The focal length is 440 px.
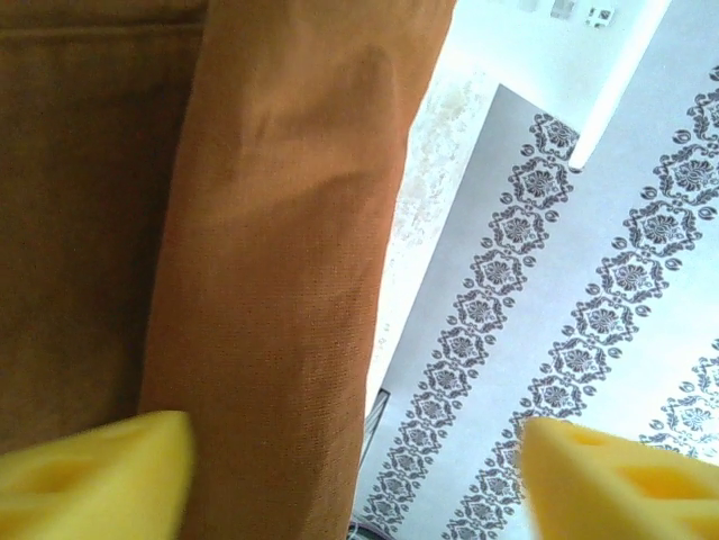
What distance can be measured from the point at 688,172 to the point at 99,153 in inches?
20.77

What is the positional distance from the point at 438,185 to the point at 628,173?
22.1cm

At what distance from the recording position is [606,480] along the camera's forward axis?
0.07 metres

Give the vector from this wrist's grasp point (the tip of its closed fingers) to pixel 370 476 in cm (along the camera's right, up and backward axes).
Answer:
(3.0, -31.4, -66.3)

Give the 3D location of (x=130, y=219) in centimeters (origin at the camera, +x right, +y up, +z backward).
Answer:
(-5.8, 1.4, -11.6)

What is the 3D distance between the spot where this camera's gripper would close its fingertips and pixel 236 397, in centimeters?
2.7

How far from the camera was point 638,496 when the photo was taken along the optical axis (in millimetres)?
62

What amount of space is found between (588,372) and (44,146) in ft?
1.93

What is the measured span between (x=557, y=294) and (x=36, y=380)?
53.3 centimetres

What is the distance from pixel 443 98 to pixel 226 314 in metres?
0.28

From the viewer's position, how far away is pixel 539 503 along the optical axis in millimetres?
83

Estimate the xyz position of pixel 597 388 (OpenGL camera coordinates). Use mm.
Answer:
(301, -141, -539)

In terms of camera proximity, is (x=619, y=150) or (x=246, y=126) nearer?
(x=246, y=126)

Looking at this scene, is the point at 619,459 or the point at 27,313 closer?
the point at 619,459

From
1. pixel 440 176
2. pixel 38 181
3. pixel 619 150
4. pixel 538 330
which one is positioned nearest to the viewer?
pixel 38 181

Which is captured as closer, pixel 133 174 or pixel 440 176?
pixel 133 174

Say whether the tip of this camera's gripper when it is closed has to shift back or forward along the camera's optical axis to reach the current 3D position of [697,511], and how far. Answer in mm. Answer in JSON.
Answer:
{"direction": "back", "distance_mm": 35}

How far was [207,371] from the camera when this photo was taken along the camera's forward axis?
93 mm

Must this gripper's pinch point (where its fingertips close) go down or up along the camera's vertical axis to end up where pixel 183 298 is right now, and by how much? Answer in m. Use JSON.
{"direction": "up", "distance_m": 0.029}

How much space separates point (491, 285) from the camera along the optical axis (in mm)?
566

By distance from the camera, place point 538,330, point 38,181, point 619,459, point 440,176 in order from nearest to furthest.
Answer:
point 619,459 → point 38,181 → point 440,176 → point 538,330

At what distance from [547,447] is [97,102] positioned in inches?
4.60

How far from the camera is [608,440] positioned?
0.257 feet

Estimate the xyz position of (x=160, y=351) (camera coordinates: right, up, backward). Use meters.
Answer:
(-0.041, -0.017, -0.094)

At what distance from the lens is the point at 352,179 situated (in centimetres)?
11.4

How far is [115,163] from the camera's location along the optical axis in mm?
106

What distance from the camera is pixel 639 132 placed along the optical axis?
1.478ft
